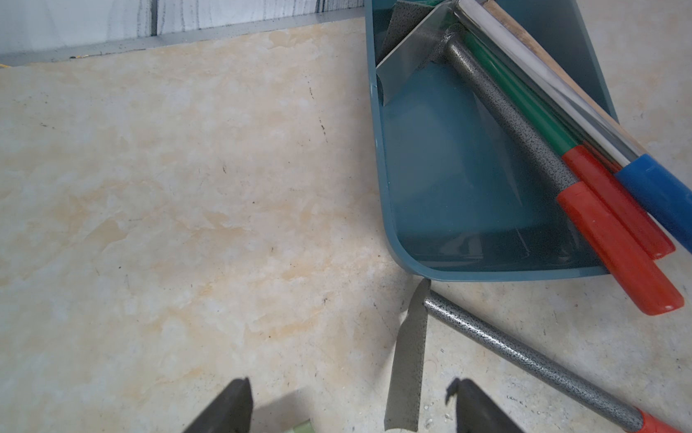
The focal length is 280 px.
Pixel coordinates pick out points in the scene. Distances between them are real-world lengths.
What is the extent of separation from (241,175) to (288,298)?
0.459 feet

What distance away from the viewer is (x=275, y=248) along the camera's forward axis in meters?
0.291

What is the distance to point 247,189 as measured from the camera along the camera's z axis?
12.18 inches

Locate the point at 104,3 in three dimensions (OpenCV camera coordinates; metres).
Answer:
(-0.288, -0.237, 0.341)

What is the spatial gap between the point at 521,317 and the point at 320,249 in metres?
0.221

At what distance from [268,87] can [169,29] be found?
0.165m

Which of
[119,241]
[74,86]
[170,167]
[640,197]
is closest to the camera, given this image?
[640,197]

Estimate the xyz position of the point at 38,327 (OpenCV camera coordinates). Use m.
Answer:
(-0.289, 0.098, 0.253)

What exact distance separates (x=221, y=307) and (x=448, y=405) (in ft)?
0.776

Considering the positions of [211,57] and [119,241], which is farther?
[211,57]

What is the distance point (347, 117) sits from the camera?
347 millimetres

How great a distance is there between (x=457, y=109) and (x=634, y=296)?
0.249 m

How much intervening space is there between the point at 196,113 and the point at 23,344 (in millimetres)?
269

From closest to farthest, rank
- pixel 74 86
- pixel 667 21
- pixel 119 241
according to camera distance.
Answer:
1. pixel 119 241
2. pixel 74 86
3. pixel 667 21

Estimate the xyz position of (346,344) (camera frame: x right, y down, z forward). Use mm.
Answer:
(0, 118, 267)

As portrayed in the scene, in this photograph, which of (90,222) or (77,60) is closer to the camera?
(90,222)

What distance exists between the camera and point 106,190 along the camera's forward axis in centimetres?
29.9

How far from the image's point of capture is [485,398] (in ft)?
0.257

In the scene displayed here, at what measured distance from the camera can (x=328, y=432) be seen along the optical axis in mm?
243

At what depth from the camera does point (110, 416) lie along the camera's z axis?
0.773ft

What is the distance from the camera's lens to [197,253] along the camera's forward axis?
0.284m

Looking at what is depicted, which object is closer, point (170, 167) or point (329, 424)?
point (329, 424)

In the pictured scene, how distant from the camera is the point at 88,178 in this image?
0.990 ft
